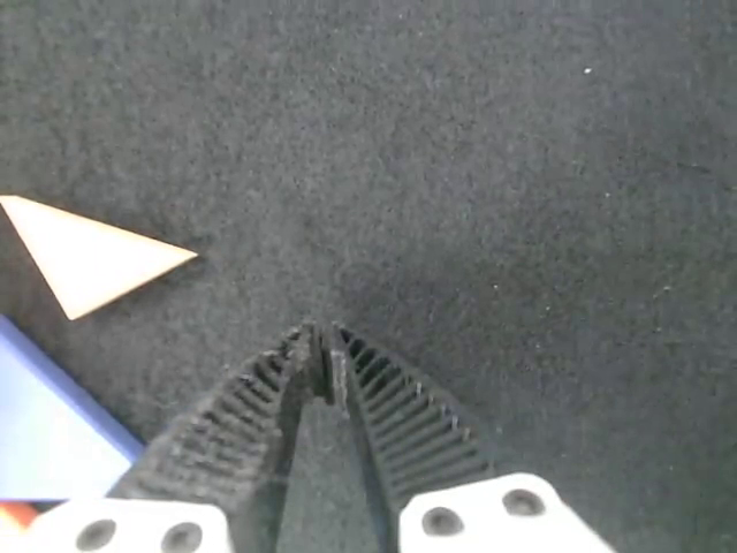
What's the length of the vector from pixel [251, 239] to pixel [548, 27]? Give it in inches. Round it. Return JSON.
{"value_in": 4}

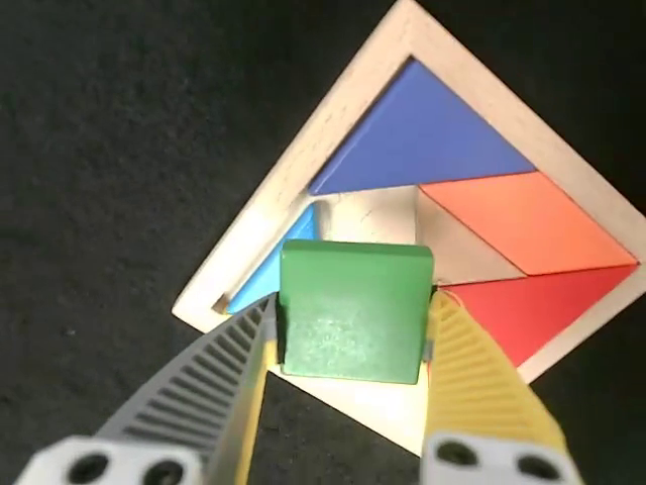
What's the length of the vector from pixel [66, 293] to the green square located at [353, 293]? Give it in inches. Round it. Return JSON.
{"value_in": 4}

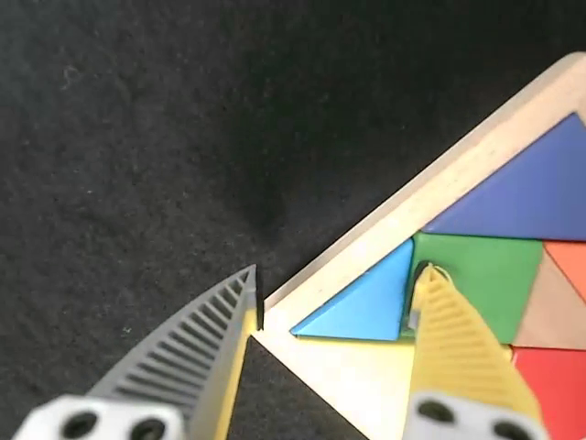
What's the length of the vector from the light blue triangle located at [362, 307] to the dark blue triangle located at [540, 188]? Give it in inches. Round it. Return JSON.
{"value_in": 2}

